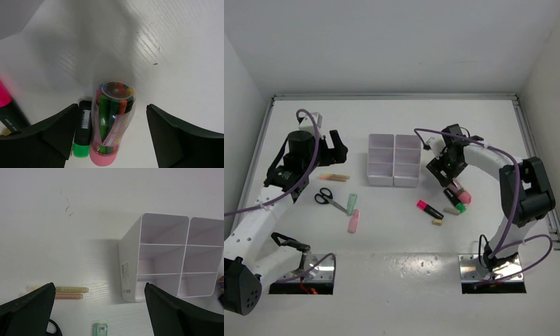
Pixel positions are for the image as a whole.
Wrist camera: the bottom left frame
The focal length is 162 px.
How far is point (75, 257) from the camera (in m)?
0.35
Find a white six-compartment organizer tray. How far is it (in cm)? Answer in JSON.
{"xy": [132, 266], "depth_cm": 30.3}
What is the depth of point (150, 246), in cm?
29.2
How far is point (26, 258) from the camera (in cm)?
32.6
